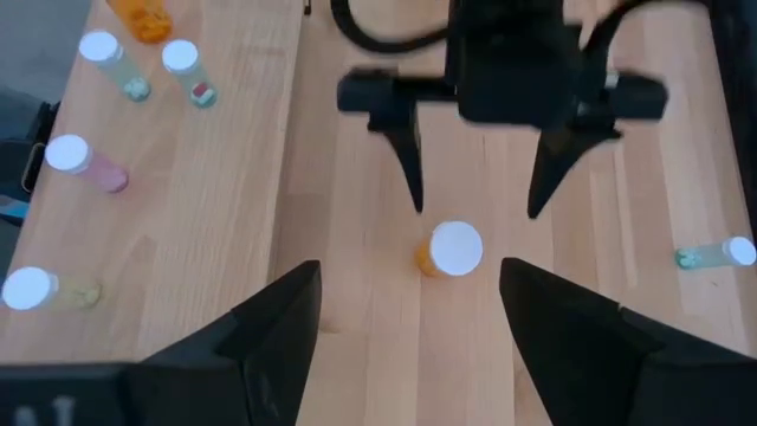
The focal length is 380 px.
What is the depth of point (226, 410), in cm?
5.2
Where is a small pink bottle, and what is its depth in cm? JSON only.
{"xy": [72, 157], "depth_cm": 26.3}
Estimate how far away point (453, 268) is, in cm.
31.2
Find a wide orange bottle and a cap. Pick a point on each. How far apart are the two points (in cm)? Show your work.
Wide orange bottle: pixel (156, 28), depth: about 35.1 cm
Cap: pixel (455, 238), depth: about 31.7 cm
Difference across the image: about 33.1 cm
Depth difference = 35.1 - 31.7 = 3.4 cm
Straight-line distance = sqrt(difference across the image^2 + depth difference^2) = sqrt(33.1^2 + 3.4^2) = 33.3 cm
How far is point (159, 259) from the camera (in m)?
0.311
